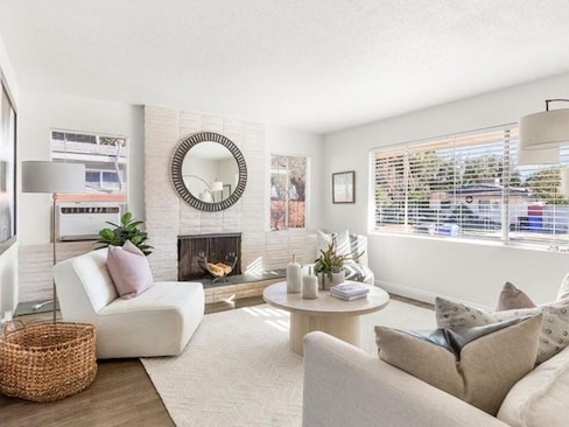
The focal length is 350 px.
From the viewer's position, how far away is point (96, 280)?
9.53 feet

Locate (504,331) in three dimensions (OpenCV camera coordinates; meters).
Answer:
(0.63, 0.34, 1.00)

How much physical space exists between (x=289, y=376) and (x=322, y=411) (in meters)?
1.39

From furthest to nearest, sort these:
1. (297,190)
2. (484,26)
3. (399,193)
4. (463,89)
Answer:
(297,190) > (399,193) > (463,89) > (484,26)

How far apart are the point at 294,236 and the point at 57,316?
10.9 ft

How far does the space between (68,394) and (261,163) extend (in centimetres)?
379

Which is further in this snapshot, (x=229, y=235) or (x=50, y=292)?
(x=229, y=235)

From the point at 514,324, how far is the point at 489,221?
130 inches

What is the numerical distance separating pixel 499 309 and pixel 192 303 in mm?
2417

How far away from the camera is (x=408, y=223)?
4.80 meters

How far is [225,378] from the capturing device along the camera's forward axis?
2.50m

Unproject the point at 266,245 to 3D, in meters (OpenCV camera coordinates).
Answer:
(-0.27, 0.49, 5.50)

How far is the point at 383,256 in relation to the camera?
5.04 metres

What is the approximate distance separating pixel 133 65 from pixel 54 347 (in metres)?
2.38

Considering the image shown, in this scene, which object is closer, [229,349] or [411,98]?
[229,349]

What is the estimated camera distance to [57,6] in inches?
89.8

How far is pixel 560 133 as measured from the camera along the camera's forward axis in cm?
174

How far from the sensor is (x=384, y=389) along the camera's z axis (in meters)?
0.99

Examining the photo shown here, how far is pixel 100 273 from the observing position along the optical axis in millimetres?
3027

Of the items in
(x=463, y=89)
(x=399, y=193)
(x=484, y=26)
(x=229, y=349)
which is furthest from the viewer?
(x=399, y=193)

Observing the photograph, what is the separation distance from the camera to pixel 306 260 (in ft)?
17.1

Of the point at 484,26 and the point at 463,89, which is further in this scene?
the point at 463,89

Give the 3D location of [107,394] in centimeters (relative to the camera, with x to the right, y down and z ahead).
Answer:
(-113, 117, 233)
